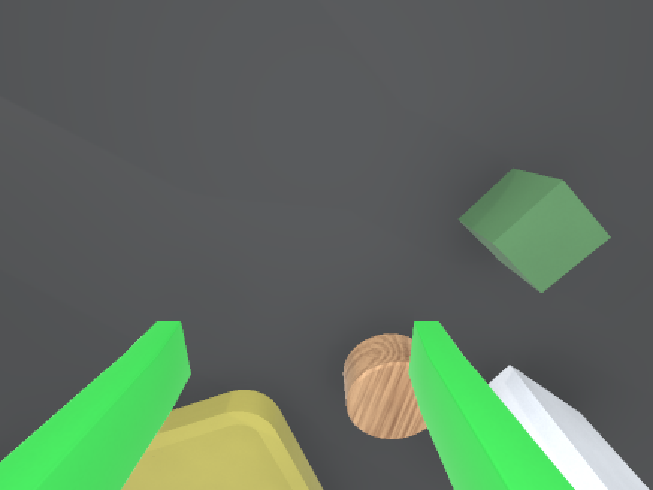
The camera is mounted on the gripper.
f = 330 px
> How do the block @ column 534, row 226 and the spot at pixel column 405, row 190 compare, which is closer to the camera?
the block @ column 534, row 226
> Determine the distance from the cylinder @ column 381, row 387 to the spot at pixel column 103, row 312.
0.123 m
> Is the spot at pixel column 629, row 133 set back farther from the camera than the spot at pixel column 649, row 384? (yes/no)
no
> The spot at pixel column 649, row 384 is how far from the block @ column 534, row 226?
0.137 m
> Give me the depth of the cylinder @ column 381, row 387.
0.136 m
